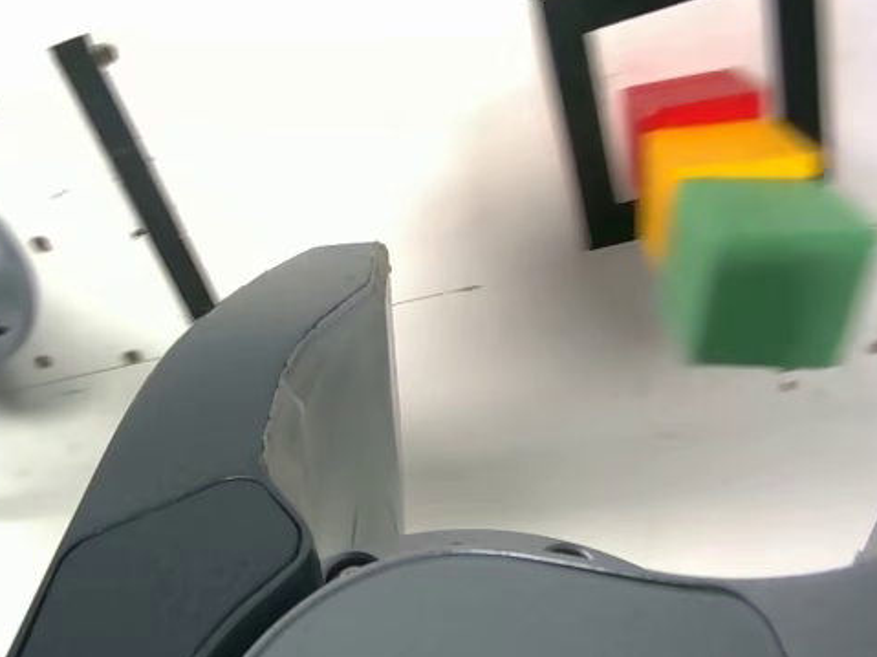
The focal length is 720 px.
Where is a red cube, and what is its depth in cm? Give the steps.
Pixel: (720, 96)
Endpoints: (630, 139), (741, 75)
Size in the image = √((741 − 630)² + (139 − 75)²) = 128 px
Real size ≈ 4.5 cm
Depth = focal length × real size ÷ size in the image = 720 × 4.5 ÷ 128 = 25.3 cm
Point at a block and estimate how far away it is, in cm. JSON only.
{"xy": [764, 269], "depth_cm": 17.9}
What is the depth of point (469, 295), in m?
0.326
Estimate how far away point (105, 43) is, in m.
0.290
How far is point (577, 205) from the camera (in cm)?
30.0
